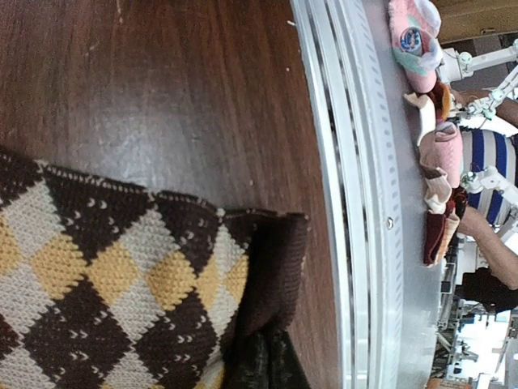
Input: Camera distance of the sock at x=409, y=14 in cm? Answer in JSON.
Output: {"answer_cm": 29.3}
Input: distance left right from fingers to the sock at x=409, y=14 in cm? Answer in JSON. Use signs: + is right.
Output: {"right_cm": 20.3}
